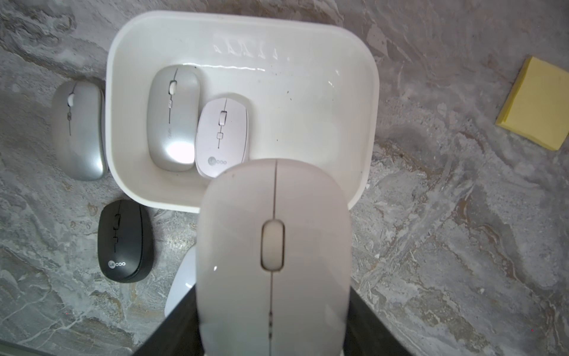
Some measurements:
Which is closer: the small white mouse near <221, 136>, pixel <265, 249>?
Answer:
Pixel <265, 249>
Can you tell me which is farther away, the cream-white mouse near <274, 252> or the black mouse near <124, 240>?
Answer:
The black mouse
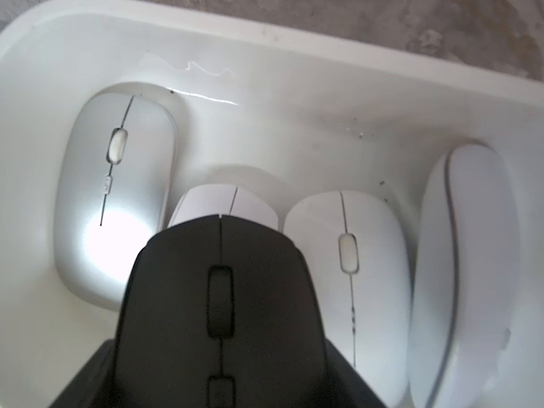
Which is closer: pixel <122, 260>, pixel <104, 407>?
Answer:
Pixel <104, 407>
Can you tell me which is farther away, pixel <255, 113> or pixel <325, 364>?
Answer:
Pixel <255, 113>
